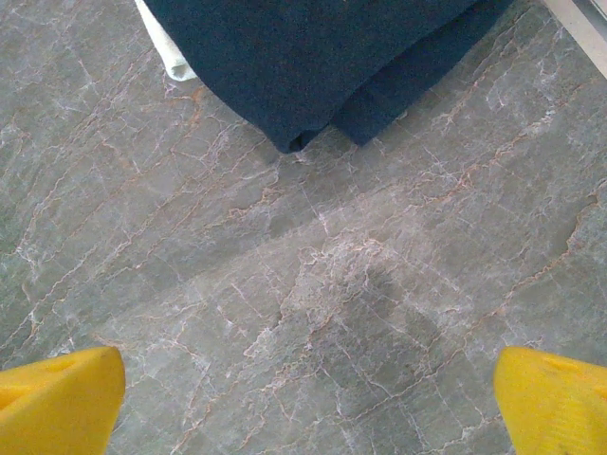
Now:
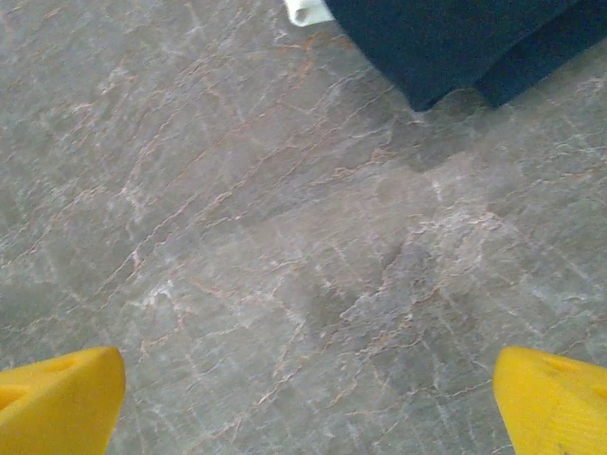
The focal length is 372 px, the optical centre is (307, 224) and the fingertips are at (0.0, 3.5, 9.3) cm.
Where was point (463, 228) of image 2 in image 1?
[349, 256]
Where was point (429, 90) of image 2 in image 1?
[286, 135]
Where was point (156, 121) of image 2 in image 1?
[51, 177]
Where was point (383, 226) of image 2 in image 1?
[277, 260]
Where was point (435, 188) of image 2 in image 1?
[322, 220]
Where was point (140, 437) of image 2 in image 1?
out of view
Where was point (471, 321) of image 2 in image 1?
[365, 343]
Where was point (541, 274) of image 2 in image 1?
[420, 291]
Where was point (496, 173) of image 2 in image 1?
[373, 202]
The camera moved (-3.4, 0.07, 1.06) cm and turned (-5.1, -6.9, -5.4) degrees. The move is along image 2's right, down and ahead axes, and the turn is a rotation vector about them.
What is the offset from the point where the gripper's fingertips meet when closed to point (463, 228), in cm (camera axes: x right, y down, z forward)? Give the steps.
Same point in image 1: (349, 256)
Lens distortion: small
Without the rotation = (349, 256) rotated by (5.1, 6.9, 5.4) degrees = (393, 229)
Disparity in x = 393 − 463 = -70 px
Pixels from centre = 393 − 307 = 86 px
Depth = (focal length × move right − pixels from centre × move ahead) / disparity = (372 × (-3.4) − 86 × 1.06) / (-70) = (-1264.8 − 91.16) / (-70) = -1355.96 / (-70) = 19.4 cm
Right of the camera = (x − centre x) × depth / focal length = (463 − 307) × 19.4 / 372 = 8.1 cm
Down from the camera = (y − centre y) × depth / focal length = (228 − 224) × 19.4 / 372 = 0.2 cm
From the fingertips = (right, down, depth) − fingertips = (8.1, 0.2, 19.4) − (0.0, 3.5, 9.3) = (8.1, -3.3, 10.1) cm
Is that point where the fingertips would close? no
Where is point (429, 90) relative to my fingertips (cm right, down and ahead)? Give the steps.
Same point in image 1: (286, 135)
Lens distortion: small
Without the rotation = (286, 135) rotated by (5.1, 6.9, 5.4) degrees = (341, 99)
Disparity in x = 341 − 429 = -88 px
Pixels from centre = 341 − 307 = 34 px
Depth = (focal length × move right − pixels from centre × move ahead) / disparity = (372 × (-3.4) − 34 × 1.06) / (-88) = (-1264.8 − 36.04) / (-88) = -1300.84 / (-88) = 14.8 cm
Right of the camera = (x − centre x) × depth / focal length = (429 − 307) × 14.8 / 372 = 4.9 cm
Down from the camera = (y − centre y) × depth / focal length = (90 − 224) × 14.8 / 372 = -5.3 cm
From the fingertips = (right, down, depth) − fingertips = (4.9, -5.3, 14.8) − (0.0, 3.5, 9.3) = (4.9, -8.8, 5.5) cm
Is that point where the fingertips would close? no
